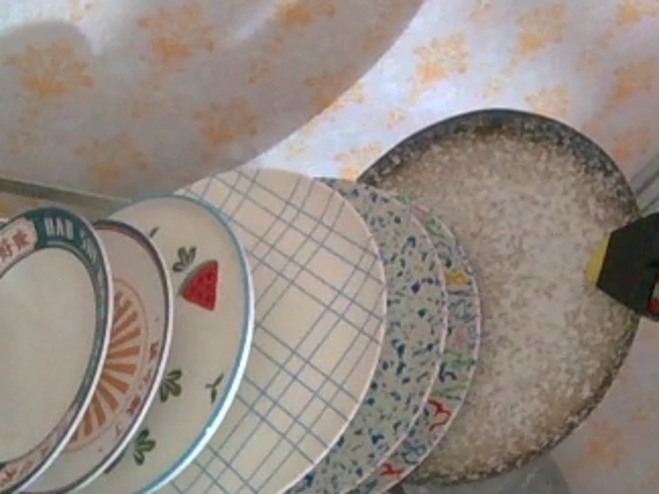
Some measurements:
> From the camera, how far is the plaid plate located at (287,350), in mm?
About 510 millimetres.
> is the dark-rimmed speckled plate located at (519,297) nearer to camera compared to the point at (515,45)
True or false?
True.
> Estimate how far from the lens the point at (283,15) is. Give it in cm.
About 60.8 centimetres.
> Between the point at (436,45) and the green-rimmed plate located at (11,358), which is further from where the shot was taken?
The point at (436,45).
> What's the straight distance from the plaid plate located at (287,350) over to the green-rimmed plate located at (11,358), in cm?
About 16.7 centimetres.
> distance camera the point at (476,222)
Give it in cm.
About 57.4 centimetres.
